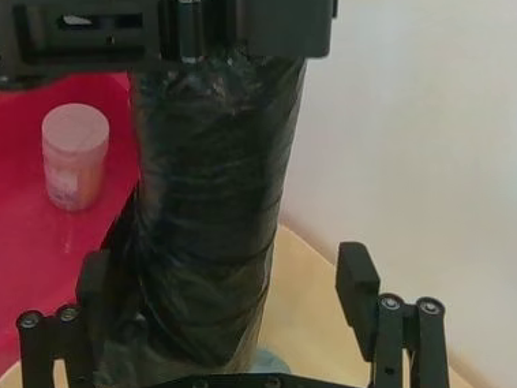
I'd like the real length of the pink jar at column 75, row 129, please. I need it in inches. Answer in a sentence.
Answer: I'd put the pink jar at column 75, row 129 at 3.3 inches.
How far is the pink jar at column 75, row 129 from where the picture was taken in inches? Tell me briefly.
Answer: Somewhere near 15.4 inches.
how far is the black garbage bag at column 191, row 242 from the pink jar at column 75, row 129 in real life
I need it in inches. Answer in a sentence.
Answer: I'd say 10.2 inches.
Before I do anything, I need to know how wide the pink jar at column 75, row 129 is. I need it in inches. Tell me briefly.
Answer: 1.7 inches or so.
